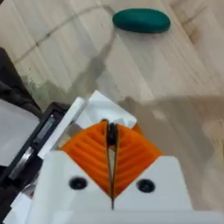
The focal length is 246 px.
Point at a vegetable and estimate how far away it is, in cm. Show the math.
Position in the image: (141, 19)
Edges: (112, 20), (169, 20)
Size in pixels = 169 - 112 = 57 px
Physical size ≈ 8.8 cm
Distance from the camera = focal length * physical size / size in pixels = 246 * 8.8 / 57 = 38.0 cm
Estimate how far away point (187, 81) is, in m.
0.390
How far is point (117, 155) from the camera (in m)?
0.143
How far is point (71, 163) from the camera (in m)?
0.127
